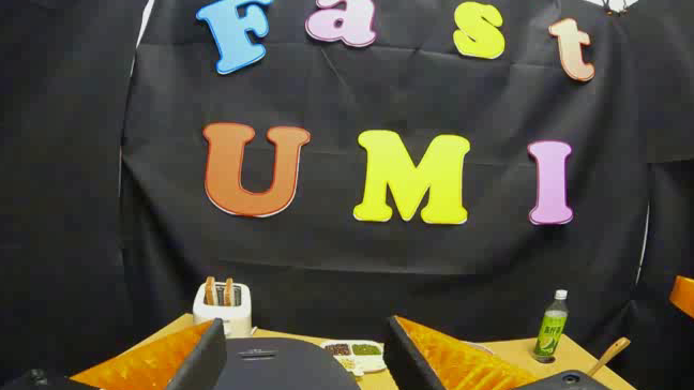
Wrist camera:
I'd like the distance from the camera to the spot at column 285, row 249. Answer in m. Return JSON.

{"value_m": 0.972}

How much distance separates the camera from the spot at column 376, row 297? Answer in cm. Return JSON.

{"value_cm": 99.2}

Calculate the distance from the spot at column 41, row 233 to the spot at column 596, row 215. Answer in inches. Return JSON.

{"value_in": 65.6}

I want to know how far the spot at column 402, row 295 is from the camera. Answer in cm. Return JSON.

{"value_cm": 99.4}

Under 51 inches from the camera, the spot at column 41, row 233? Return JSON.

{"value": true}

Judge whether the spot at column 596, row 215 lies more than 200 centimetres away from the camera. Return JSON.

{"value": false}

